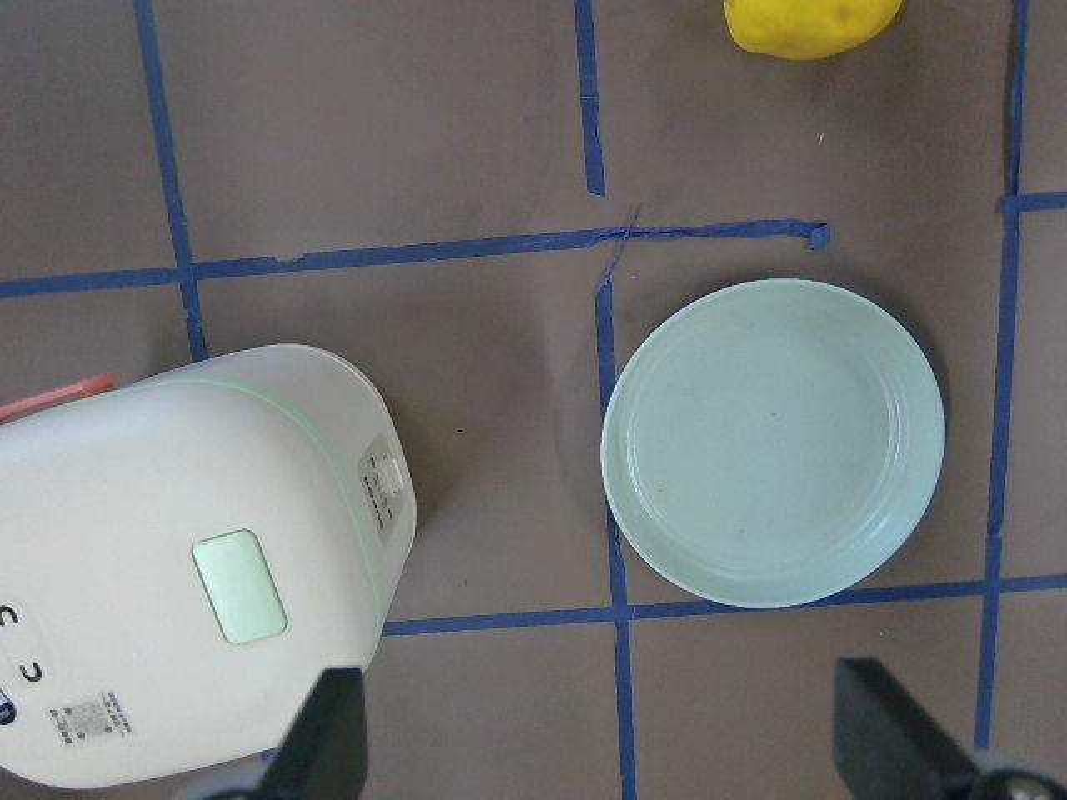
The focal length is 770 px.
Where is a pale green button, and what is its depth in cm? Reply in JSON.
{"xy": [235, 574], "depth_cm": 29.6}
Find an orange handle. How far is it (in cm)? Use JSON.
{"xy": [97, 384], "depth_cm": 32.8}
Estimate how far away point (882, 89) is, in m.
0.430
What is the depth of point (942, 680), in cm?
50.9
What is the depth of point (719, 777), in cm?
52.5
